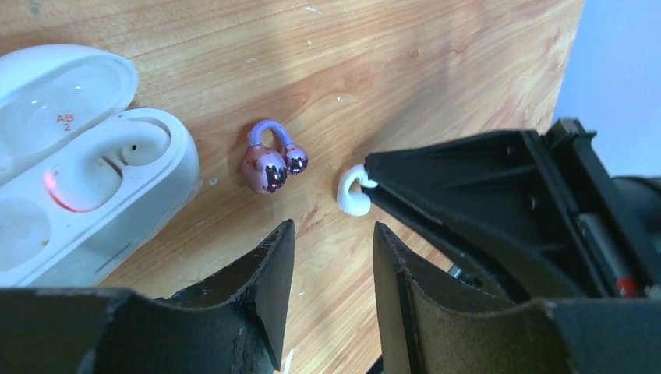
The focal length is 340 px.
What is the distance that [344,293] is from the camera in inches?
8.83

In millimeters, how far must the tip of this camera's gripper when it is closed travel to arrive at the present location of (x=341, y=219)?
43

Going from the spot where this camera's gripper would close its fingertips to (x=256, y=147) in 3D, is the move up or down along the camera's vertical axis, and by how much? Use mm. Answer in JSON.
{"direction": "up", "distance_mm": 33}

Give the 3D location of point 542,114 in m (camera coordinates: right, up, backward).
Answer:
(0.293, 0.108, -0.477)

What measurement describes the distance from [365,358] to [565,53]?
47.3cm

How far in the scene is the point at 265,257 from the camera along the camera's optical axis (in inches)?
3.96

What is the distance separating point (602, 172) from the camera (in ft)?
0.494

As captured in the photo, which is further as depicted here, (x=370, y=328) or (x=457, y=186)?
(x=370, y=328)

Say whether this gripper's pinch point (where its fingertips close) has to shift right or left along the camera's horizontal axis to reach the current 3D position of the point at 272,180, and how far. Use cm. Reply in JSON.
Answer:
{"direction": "left", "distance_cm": 2.2}

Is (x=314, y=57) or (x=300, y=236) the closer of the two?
(x=314, y=57)

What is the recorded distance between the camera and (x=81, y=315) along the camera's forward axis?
0.033 metres

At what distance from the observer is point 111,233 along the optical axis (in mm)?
77

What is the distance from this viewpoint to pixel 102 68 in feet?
0.247

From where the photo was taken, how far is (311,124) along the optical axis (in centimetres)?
14.9

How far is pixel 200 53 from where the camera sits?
104mm

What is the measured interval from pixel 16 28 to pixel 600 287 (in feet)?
0.649

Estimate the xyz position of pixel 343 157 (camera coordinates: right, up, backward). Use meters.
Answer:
(0.003, 0.017, -0.174)

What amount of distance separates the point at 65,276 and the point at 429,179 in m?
0.143

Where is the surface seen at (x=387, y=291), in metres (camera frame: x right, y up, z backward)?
(0.015, -0.031, -0.103)

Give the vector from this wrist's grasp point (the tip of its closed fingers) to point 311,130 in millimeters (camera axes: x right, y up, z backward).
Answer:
(-10, 44, -1)

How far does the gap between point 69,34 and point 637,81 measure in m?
0.649

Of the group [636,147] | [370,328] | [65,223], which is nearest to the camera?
[65,223]

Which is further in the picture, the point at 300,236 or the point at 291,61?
the point at 300,236

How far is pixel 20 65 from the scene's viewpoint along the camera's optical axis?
6.7 cm

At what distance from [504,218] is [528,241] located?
0.014m

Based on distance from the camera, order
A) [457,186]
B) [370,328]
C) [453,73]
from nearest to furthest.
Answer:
[457,186], [453,73], [370,328]

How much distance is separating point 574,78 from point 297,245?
57.1 centimetres
